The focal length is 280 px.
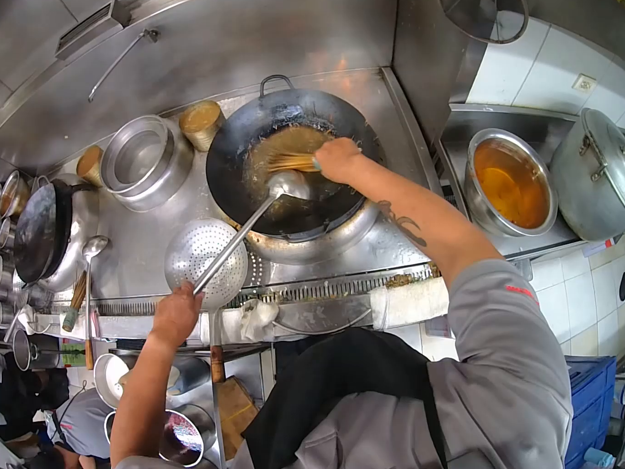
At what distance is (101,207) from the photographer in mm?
945

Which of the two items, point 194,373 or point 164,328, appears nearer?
point 164,328

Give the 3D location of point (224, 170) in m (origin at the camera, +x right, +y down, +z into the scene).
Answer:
(-0.236, -0.176, 0.721)

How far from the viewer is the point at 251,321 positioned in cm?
66.6

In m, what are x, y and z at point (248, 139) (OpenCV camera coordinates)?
(-0.183, -0.284, 0.786)

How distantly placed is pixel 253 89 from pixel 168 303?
2.959ft

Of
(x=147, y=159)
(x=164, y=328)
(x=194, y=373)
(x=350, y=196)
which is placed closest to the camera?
(x=164, y=328)

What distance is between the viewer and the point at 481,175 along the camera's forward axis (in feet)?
2.22

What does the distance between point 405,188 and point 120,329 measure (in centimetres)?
92.2

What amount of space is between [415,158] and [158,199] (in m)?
0.94

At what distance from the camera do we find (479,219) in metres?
0.65

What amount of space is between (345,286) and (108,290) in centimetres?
87.0

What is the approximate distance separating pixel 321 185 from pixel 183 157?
553 millimetres

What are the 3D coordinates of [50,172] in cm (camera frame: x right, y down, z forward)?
(-143.0, -36.9, 101.3)

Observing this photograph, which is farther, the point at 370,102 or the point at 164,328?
the point at 370,102

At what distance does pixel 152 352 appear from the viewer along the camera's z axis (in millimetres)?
382

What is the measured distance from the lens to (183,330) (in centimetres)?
44.1

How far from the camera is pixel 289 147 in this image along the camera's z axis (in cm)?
78.8

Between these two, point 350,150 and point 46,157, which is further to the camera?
point 46,157

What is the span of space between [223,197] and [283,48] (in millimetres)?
675

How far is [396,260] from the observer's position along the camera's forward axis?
2.703ft

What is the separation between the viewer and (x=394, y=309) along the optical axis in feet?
2.27

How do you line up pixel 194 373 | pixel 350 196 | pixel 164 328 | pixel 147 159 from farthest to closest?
pixel 147 159 → pixel 350 196 → pixel 194 373 → pixel 164 328
